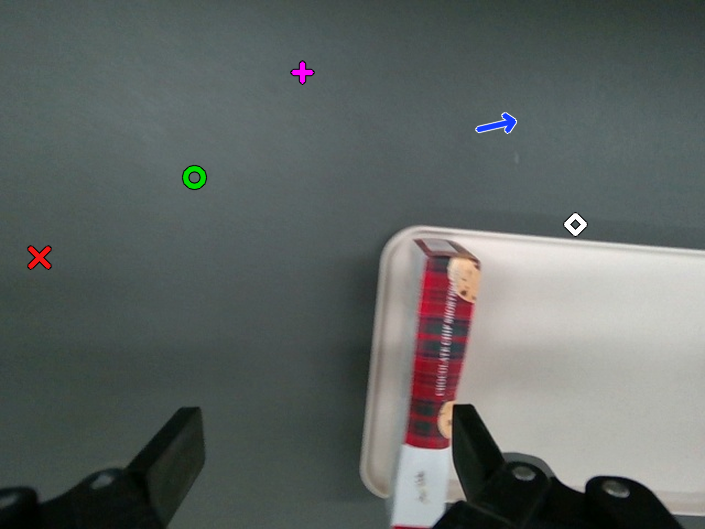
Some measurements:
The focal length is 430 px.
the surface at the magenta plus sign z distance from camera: 0.325 metres
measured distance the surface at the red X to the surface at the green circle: 0.146 metres
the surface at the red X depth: 0.349 metres
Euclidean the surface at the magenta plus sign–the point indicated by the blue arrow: 0.169 metres
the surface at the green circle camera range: 0.338 metres
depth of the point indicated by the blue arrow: 0.334 metres
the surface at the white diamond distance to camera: 0.349 metres
